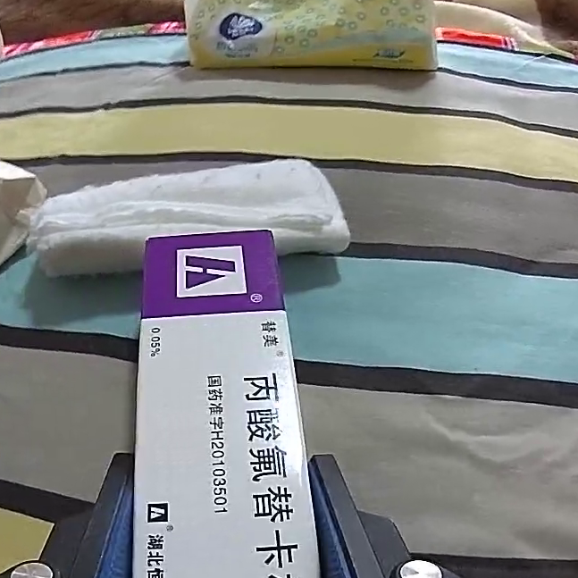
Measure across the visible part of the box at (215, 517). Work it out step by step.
True size ~ 3.3 cm
Opposite edges: (134, 522), (312, 512)
Size in the image = sqrt((312 - 134)**2 + (522 - 512)**2) = 178 px
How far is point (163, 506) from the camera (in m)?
0.10
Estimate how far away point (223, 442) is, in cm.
11.0
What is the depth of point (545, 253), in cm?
16.4
